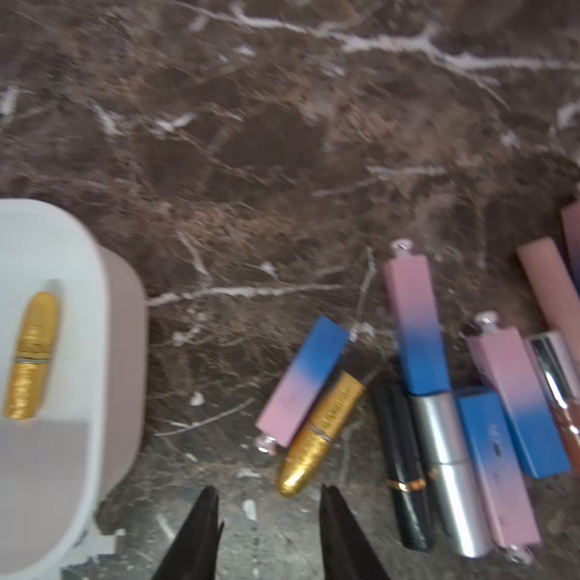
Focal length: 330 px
With respect to the TCP, which is closer, the black tube at (x=406, y=472) or the pink-blue square tube at (x=300, y=383)?
pink-blue square tube

Estimate how far the silver tube at (x=445, y=462) sits to the left or right of the gripper tips. Use mm. Count right as positive.
91

How much reach is still needed along the approach axis to get level with the silver tube at (x=445, y=462), in mm?
51

